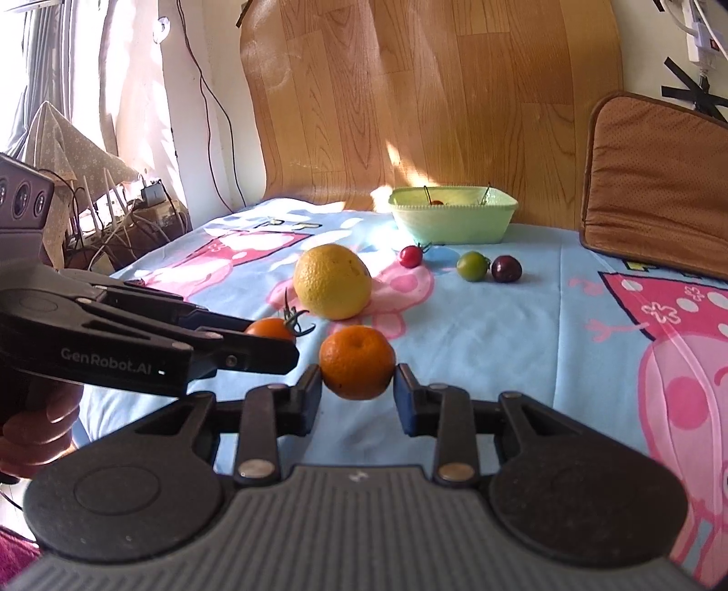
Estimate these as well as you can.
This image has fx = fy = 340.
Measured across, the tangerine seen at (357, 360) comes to 3.3 centimeters.
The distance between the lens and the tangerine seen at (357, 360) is 13.8 centimeters.
